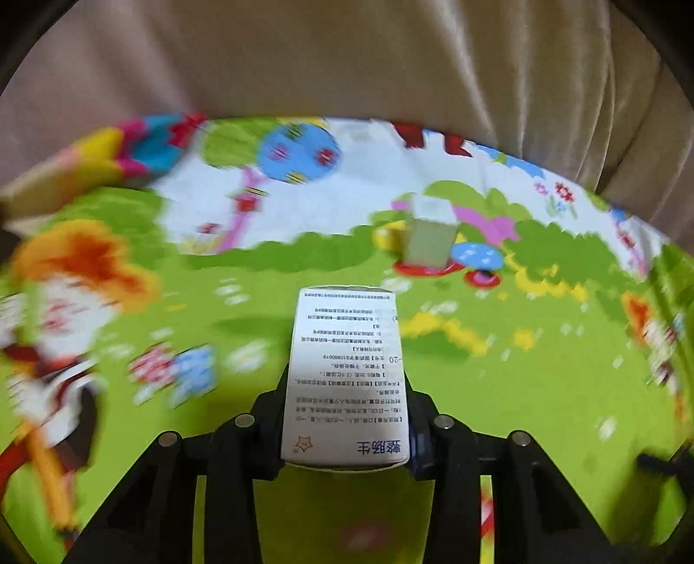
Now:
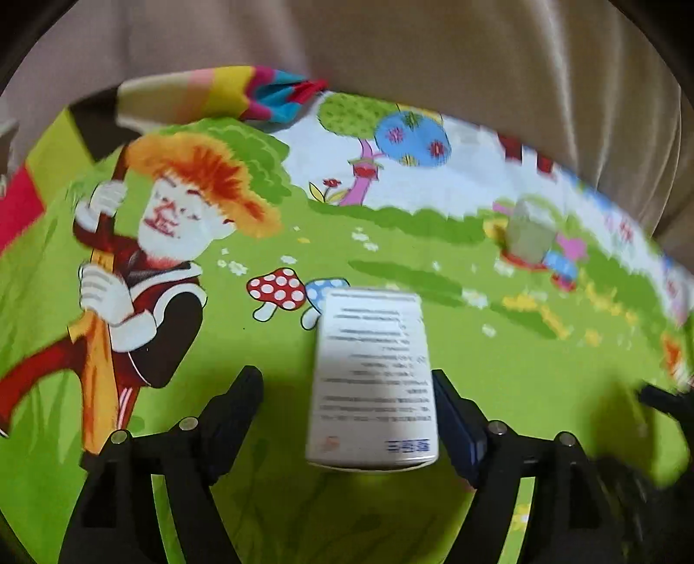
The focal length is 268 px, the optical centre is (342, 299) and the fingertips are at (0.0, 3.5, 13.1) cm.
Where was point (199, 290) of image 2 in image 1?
[100, 378]
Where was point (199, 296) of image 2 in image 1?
[102, 383]
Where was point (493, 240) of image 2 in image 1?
[386, 250]
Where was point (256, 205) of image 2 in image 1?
[134, 278]
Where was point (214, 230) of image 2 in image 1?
[99, 317]
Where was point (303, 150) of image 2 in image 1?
[181, 198]
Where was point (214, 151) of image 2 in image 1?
[89, 234]
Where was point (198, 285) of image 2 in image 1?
[98, 373]
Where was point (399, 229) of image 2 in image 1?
[273, 268]
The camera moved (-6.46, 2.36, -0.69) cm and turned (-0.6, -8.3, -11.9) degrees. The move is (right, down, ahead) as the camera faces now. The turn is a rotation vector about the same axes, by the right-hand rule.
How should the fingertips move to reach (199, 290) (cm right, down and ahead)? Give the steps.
In image 1: (100, 378)
Lens distortion: too large to triangulate
Depth by eye ≈ 14.1 cm
Right of the camera ≈ -8.4 cm
Down from the camera ≈ -0.5 cm
From the fingertips = (right, down, depth) - fingertips = (-8.4, -0.5, 14.1) - (0.0, 3.5, 13.1) = (-8.4, -4.0, 1.0) cm
Is that point where the fingertips would close? no
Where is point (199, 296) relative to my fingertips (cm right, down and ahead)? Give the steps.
In image 1: (102, 383)
Lens distortion: too large to triangulate
Depth by eye ≈ 14.0 cm
Right of the camera ≈ -8.3 cm
Down from the camera ≈ -0.2 cm
From the fingertips = (right, down, depth) - fingertips = (-8.3, -0.2, 14.0) - (0.0, 3.5, 13.1) = (-8.3, -3.7, 0.9) cm
Is that point where the fingertips would close? no
